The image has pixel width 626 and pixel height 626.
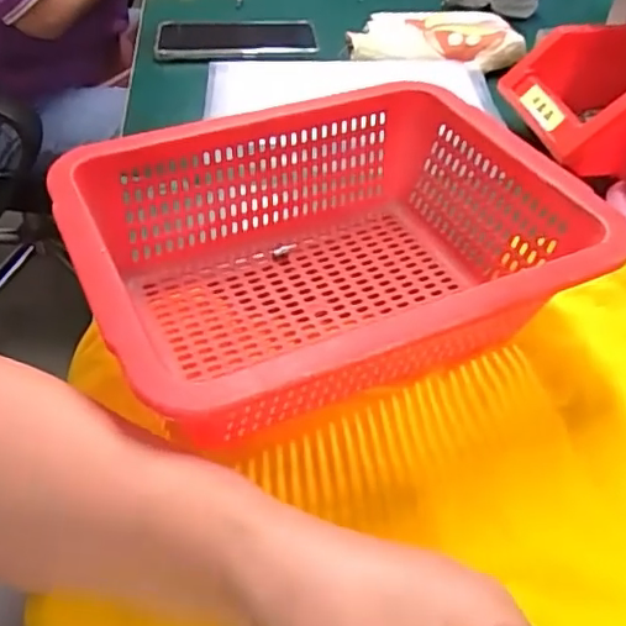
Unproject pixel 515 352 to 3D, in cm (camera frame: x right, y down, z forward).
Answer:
(11.3, 2.1, 41.0)

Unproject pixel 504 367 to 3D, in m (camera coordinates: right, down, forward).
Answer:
(0.104, 0.029, 0.403)

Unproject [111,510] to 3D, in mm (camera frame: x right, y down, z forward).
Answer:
(-72, 70, 253)

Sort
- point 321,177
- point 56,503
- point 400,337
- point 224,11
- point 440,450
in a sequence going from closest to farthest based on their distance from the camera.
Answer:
1. point 56,503
2. point 400,337
3. point 440,450
4. point 321,177
5. point 224,11

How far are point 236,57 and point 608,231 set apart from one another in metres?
0.42

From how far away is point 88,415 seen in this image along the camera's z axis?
0.28 m

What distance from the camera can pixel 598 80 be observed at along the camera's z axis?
601mm

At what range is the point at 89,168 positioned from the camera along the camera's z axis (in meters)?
0.38

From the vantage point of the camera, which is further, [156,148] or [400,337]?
[156,148]

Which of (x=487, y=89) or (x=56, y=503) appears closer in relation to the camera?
(x=56, y=503)

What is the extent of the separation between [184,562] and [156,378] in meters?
0.07

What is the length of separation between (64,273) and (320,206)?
42.17 inches

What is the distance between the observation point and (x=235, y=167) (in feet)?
1.37

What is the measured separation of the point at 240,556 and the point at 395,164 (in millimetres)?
316

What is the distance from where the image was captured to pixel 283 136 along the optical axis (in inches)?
16.68

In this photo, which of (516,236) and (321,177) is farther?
(321,177)

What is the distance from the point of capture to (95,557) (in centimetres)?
25.9

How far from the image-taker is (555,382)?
0.40 metres

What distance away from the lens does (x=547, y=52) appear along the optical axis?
0.57 m

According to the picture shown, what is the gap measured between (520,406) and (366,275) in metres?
0.12

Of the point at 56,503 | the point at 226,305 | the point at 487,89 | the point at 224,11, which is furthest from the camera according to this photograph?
the point at 224,11

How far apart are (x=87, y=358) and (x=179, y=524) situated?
0.555ft

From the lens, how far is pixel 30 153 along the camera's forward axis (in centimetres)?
92.1
